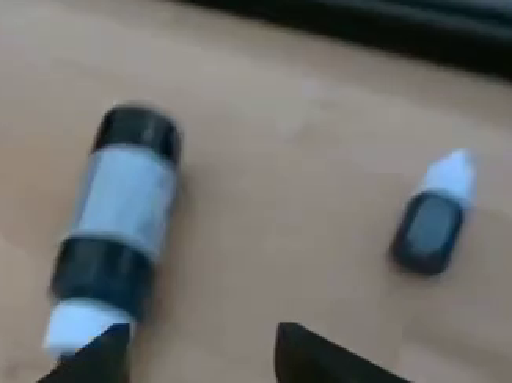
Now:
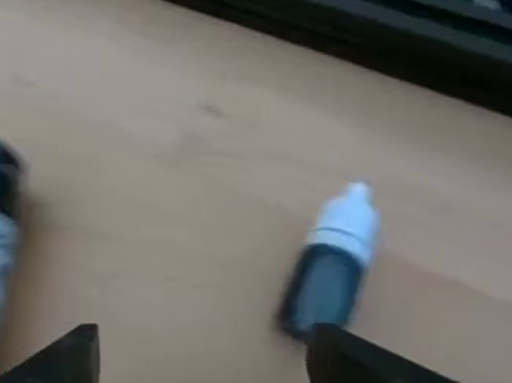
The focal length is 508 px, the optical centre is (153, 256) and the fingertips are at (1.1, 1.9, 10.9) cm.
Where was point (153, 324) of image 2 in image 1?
[286, 257]
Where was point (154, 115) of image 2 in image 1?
[278, 111]
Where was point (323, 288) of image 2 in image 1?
[432, 221]
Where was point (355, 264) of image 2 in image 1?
[458, 205]
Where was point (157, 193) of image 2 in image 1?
[285, 166]
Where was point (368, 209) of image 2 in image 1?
[467, 168]
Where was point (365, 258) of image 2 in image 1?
[466, 200]
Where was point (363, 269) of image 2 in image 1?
[465, 208]
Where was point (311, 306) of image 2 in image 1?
[422, 234]
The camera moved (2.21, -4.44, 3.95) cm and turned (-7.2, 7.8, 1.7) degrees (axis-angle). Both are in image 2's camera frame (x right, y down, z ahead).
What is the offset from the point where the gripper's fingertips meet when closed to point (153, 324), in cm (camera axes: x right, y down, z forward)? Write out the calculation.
Match in image 1: (286, 257)
Lens distortion: small
Corrected for the turn = (286, 257) rotated by (7.2, -7.8, -1.7) degrees = (214, 191)
Disparity in y = 191 - 324 = -133 px
Pixels from centre = 191 - 256 = -65 px
Depth = (focal length * move down - pixels from centre * move ahead) / disparity = (508 * (-4.44) - (-65) * 3.95) / (-133) = (-2255.52 - (-256.75)) / (-133) = -1998.77 / (-133) = 15.0 cm
Right of the camera = (x - centre x) * depth / focal length = (153 - 153) * 15.0 / 508 = 0.0 cm
Down from the camera = (y - centre y) * depth / focal length = (324 - 256) * 15.0 / 508 = 2.0 cm
From the fingertips = (right, down, depth) - fingertips = (0.0, 2.0, 15.0) - (1.1, 1.9, 10.9) = (-1.1, 0.1, 4.1) cm
Between the fingers? no
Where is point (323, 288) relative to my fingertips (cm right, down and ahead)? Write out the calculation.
Match in image 1: (432, 221)
Lens distortion: small
Corrected for the turn = (432, 221) rotated by (7.2, -7.8, -1.7) degrees = (350, 153)
Disparity in y = 153 - 288 = -135 px
Pixels from centre = 153 - 256 = -103 px
Depth = (focal length * move down - pixels from centre * move ahead) / disparity = (508 * (-4.44) - (-103) * 3.95) / (-135) = (-2255.52 - (-406.85)) / (-135) = -1848.67 / (-135) = 13.7 cm
Right of the camera = (x - centre x) * depth / focal length = (323 - 153) * 13.7 / 508 = 4.6 cm
Down from the camera = (y - centre y) * depth / focal length = (288 - 256) * 13.7 / 508 = 0.9 cm
From the fingertips = (right, down, depth) - fingertips = (4.6, 0.9, 13.7) - (1.1, 1.9, 10.9) = (3.5, -1.0, 2.8) cm
Between the fingers? no
